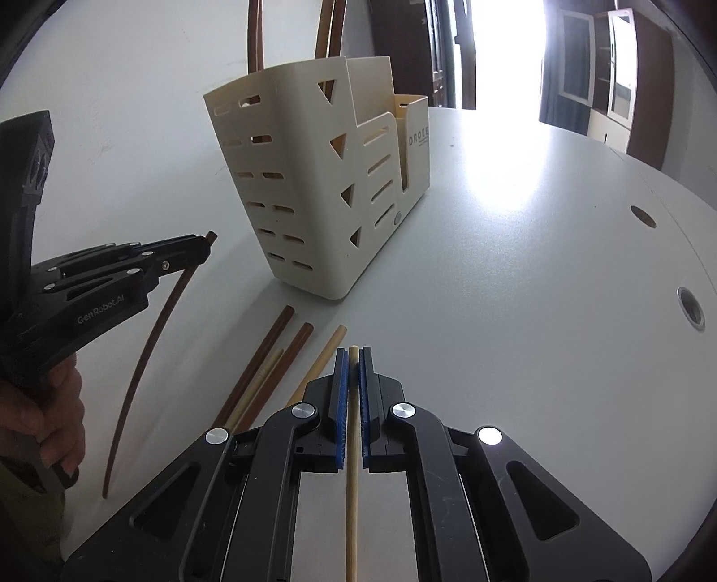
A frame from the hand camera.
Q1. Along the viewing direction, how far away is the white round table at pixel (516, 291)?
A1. About 19.8 cm

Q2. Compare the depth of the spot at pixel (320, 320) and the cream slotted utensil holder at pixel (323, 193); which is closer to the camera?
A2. The cream slotted utensil holder at pixel (323, 193)

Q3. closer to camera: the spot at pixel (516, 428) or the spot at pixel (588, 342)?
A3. The spot at pixel (516, 428)

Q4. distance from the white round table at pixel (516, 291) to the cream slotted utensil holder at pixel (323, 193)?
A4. About 16.5 cm

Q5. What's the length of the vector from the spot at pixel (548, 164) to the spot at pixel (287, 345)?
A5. About 49.4 cm

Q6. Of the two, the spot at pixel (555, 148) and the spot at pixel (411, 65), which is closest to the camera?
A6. The spot at pixel (555, 148)

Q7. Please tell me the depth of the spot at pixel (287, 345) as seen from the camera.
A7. About 19.2 cm

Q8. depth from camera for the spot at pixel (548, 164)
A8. About 36.0 cm

